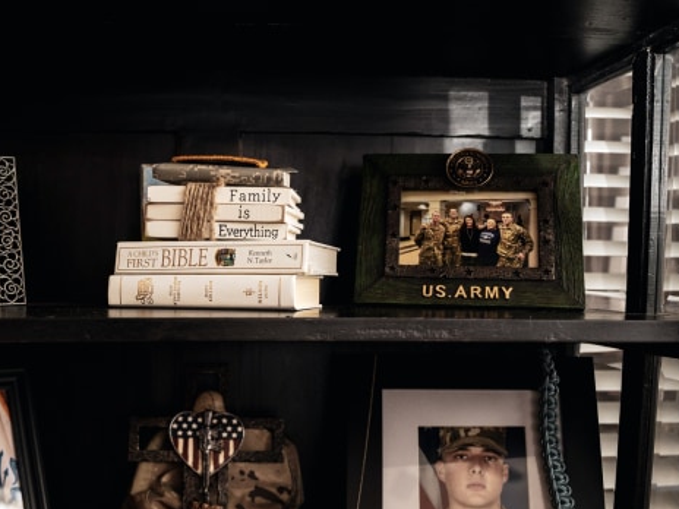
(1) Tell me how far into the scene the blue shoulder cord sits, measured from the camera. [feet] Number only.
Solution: 4.6
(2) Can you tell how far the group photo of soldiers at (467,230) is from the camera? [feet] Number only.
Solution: 4.6
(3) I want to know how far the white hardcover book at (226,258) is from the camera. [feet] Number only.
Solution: 4.4
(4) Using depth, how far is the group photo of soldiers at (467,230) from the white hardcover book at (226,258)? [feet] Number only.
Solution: 0.9
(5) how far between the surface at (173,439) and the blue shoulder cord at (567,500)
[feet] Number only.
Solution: 1.4
